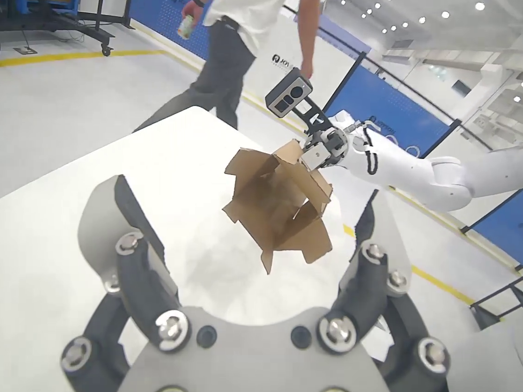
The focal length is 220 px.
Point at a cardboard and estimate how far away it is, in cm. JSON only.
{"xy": [279, 202], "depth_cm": 32.2}
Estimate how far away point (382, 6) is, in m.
5.087
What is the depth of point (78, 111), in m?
1.328
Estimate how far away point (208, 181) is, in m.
0.499
